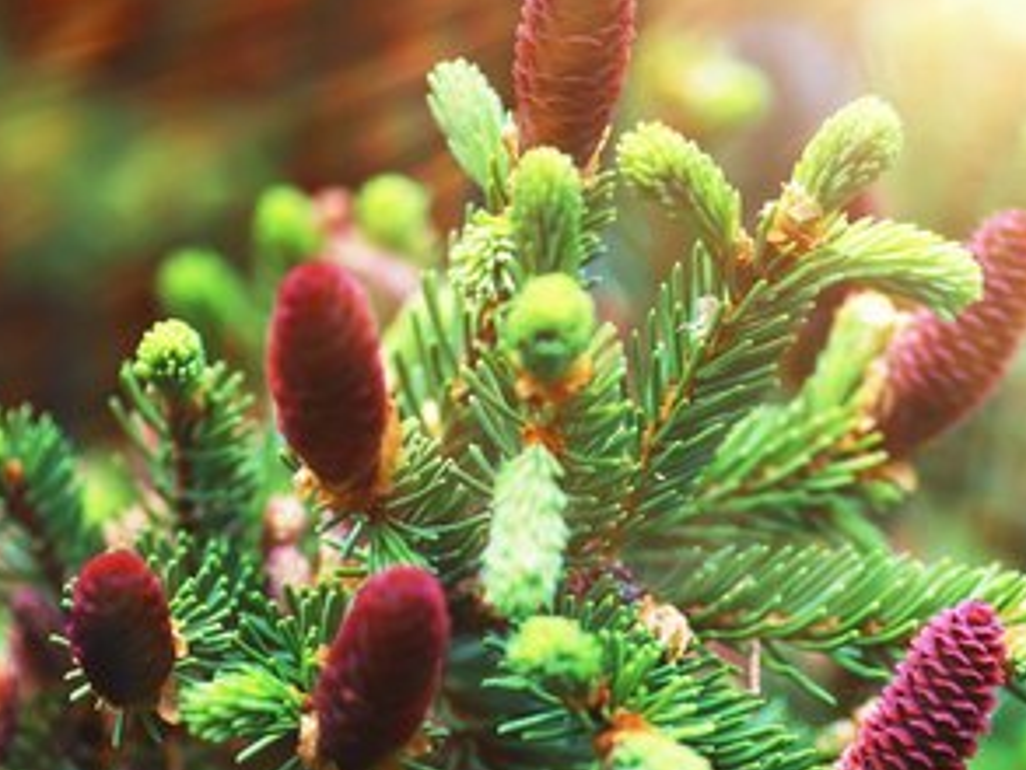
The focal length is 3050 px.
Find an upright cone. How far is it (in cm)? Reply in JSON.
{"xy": [330, 383], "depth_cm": 45.1}
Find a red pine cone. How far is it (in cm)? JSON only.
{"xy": [968, 337], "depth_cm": 51.7}
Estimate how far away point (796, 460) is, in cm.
51.3
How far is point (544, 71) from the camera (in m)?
0.47
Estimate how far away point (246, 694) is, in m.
0.45
